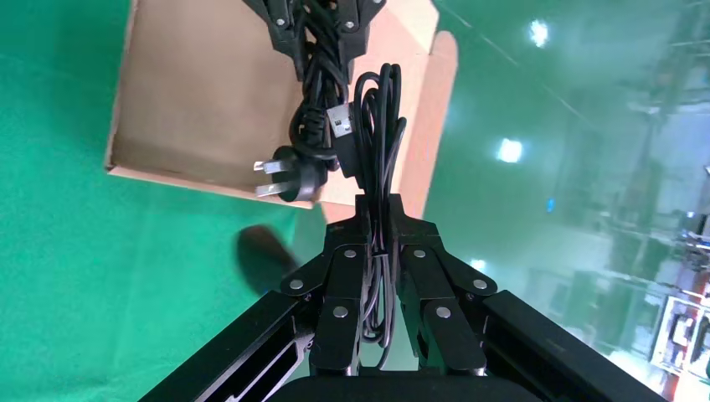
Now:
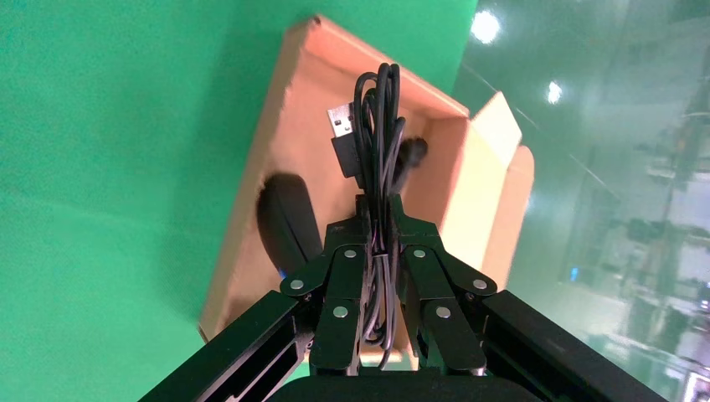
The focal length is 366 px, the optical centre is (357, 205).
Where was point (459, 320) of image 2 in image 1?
on the gripper
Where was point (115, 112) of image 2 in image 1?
out of view
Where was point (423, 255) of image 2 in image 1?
on the gripper
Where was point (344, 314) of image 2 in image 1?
on the gripper
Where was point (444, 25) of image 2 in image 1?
out of view
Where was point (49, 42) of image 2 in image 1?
out of view
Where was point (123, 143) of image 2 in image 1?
out of view
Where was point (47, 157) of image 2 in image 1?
out of view
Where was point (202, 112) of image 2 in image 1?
out of view
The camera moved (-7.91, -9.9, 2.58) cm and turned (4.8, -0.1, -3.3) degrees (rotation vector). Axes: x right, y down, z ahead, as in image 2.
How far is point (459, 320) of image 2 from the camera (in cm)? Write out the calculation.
Match in image 1: it moves with the camera, so can't triangulate
Depth by eye ≈ 8.6 cm
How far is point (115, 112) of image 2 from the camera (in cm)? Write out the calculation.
Match in image 1: out of view, so can't triangulate
Depth by eye ≈ 22.8 cm
